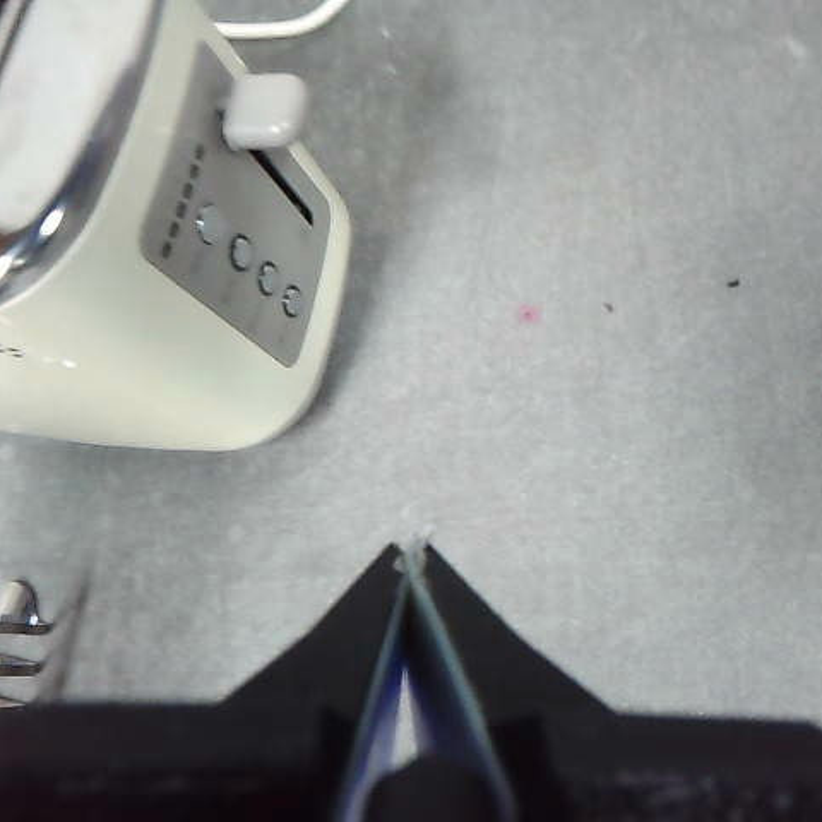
With respect to the gripper tips, the lateral displacement of the toaster is 9.3 centimetres left.
In the gripper's frame, the toaster sits relative to its pointing line, up or down, at 3.7 centimetres up.
Measured along the approach axis, the fingertips are short of the toaster by 11.8 centimetres.
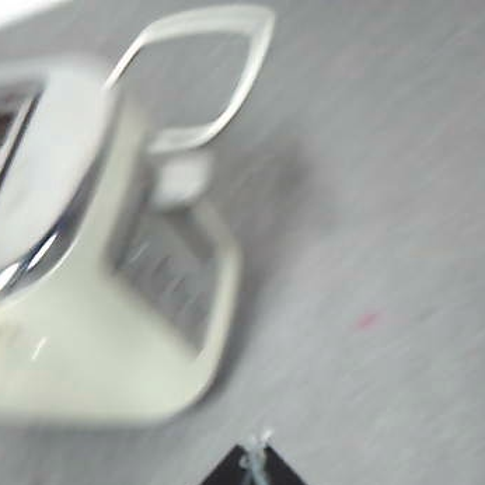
With respect to the gripper tips, the lateral displacement of the toaster is 10.2 centimetres left.
In the gripper's frame, the toaster sits relative to its pointing line, up or down, at 0.5 centimetres up.
Measured along the approach axis, the fingertips are short of the toaster by 14.8 centimetres.
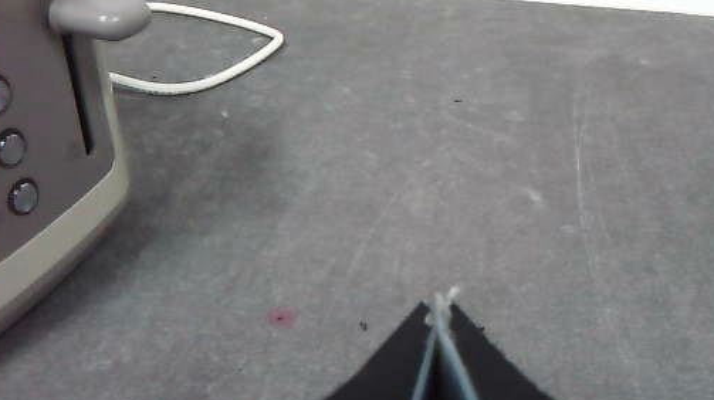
With respect to the gripper tips, the lateral displacement of the toaster is 15.0 centimetres left.
Measured along the approach axis, the fingertips are short of the toaster by 11.8 centimetres.
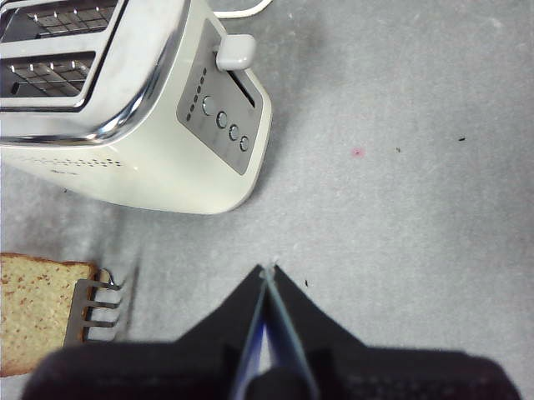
With respect to the gripper tips, the lateral displacement of the bread is 22.9 centimetres left.
Measured along the approach axis, the fingertips are short of the bread by 19.8 centimetres.
